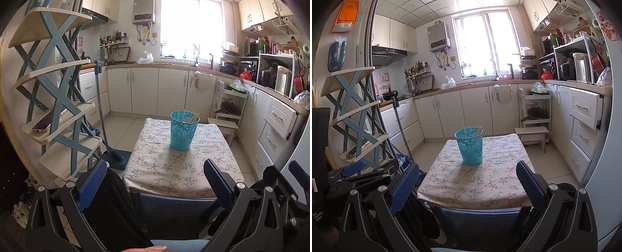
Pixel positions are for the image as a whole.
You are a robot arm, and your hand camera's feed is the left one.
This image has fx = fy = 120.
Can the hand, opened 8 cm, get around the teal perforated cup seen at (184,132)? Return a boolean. False
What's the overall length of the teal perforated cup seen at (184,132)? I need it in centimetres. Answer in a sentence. Along its longest axis, the teal perforated cup seen at (184,132) measures 19.5 cm.
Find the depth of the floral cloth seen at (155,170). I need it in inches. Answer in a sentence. The z-distance from the camera to the floral cloth seen at (155,170) is 17.3 in.
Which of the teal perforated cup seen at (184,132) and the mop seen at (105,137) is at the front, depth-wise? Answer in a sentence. Measured from the camera, the closer of the teal perforated cup seen at (184,132) and the mop seen at (105,137) is the teal perforated cup.
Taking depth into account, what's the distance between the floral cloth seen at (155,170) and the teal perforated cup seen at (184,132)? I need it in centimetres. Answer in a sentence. Measured point to point, the floral cloth seen at (155,170) and the teal perforated cup seen at (184,132) are 19.8 cm apart.
